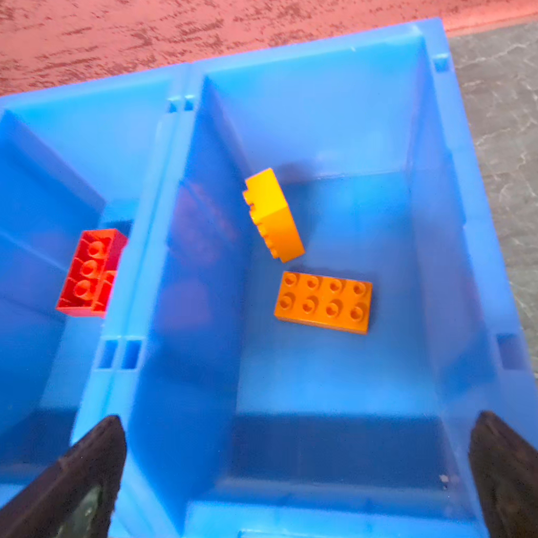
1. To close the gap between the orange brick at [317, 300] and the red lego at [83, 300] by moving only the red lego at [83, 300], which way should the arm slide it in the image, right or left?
right
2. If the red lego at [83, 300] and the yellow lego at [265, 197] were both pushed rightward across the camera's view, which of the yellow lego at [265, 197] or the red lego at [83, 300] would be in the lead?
the yellow lego
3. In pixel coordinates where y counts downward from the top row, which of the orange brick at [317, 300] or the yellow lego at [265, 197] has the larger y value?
the orange brick
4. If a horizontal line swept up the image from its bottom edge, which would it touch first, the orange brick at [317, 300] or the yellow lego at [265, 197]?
the orange brick
